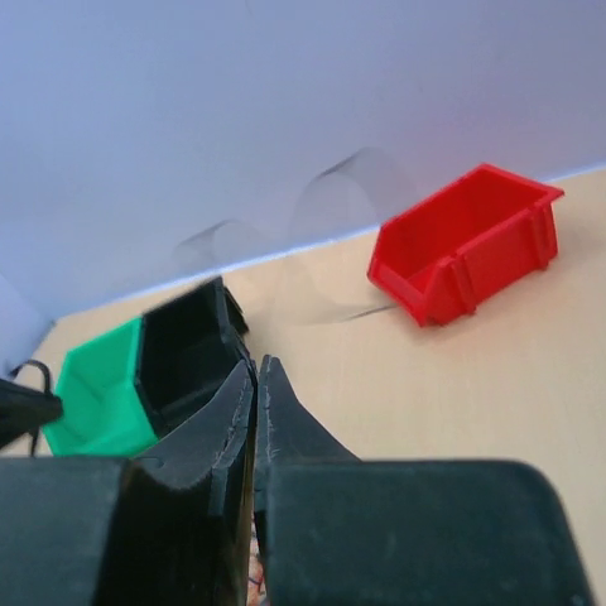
How far off is the small green plastic bin at pixel <102, 422> from whoever took this picture?
=> The depth is 64.5cm.
How far off is the red bin at pixel <453, 224> from whoever took this picture?
=> The depth is 57.4cm.
What would the red bin at pixel <453, 224> measure tip to tip?
=> It's 19.0cm long.
